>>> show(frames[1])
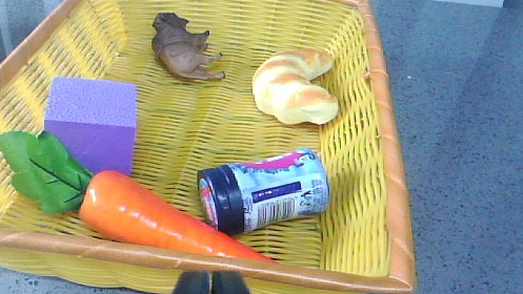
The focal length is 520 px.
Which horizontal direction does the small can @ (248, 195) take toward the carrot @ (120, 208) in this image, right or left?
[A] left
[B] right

[A] left

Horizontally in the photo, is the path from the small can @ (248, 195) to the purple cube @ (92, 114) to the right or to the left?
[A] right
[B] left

[B] left

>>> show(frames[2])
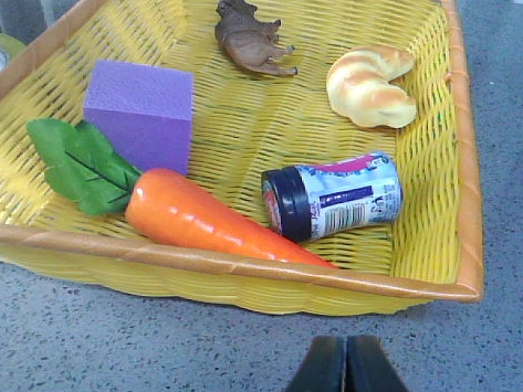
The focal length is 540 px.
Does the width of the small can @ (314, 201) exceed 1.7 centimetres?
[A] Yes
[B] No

[A] Yes

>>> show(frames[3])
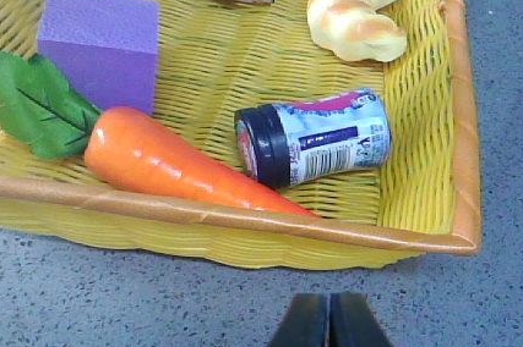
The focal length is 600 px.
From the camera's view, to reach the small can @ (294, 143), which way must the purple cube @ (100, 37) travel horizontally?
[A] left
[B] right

[B] right

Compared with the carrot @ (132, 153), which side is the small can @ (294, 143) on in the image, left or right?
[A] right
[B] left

[A] right

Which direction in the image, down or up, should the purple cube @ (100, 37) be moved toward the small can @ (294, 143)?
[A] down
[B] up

[A] down

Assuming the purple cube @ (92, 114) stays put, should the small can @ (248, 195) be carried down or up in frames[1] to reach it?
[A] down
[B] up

[B] up

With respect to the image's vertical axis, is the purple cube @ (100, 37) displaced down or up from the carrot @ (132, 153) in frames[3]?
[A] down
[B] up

[B] up

